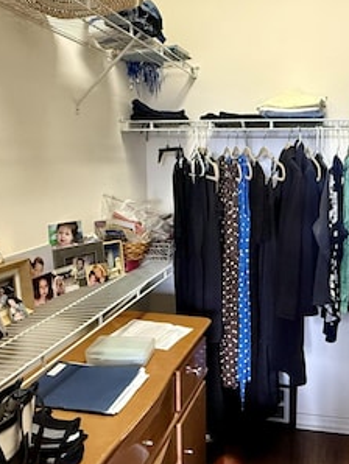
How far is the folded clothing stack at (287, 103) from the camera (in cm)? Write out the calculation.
Edges: (256, 108), (326, 108)
True size ≈ 31.3 cm
Apparent size = 326 − 256 = 70 px
Focal length ≈ 430 px
Distance from the camera = focal length × true size ÷ apparent size = 430 × 31.3 ÷ 70 = 192.3 cm
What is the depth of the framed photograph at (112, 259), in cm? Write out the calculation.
Edges: (112, 241), (114, 277)
True size ≈ 14.4 cm
Apparent size = √((114 − 112)² + (277 − 241)²) = 36 px
Distance from the camera = focal length × true size ÷ apparent size = 430 × 14.4 ÷ 36 = 172.0 cm
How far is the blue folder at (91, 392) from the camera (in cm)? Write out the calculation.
Edges: (37, 385), (139, 388)
True size ≈ 25.6 cm
Apparent size = √((139 − 37)² + (388 − 385)²) = 102 px
Distance from the camera = focal length × true size ÷ apparent size = 430 × 25.6 ÷ 102 = 107.9 cm
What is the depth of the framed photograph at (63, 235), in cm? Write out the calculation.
Edges: (48, 233), (82, 233)
True size ≈ 12.0 cm
Apparent size = 82 − 48 = 34 px
Distance from the camera = focal length × true size ÷ apparent size = 430 × 12.0 ÷ 34 = 151.8 cm
